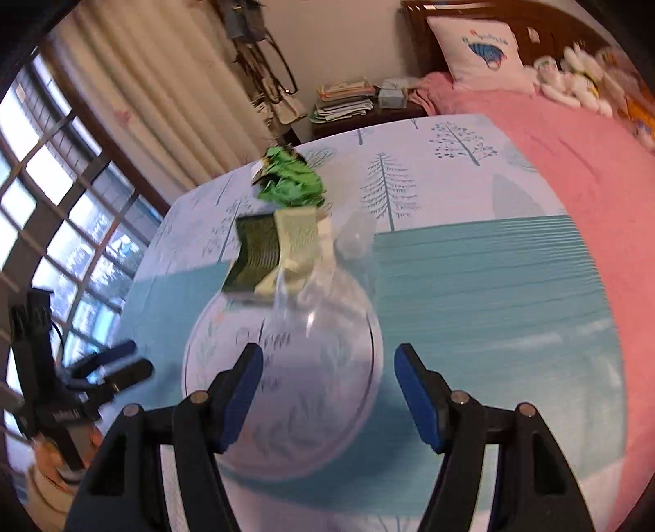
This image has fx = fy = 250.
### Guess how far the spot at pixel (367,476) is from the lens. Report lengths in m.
The spot at pixel (367,476) sits about 0.123 metres away.

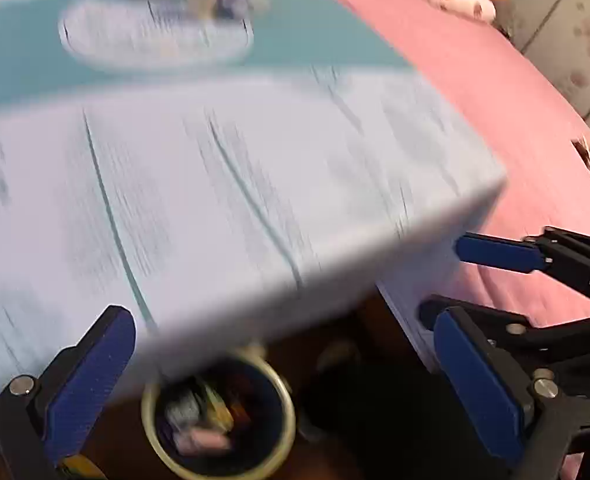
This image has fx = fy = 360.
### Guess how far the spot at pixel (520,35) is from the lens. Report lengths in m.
The spot at pixel (520,35) sits about 1.984 metres away.

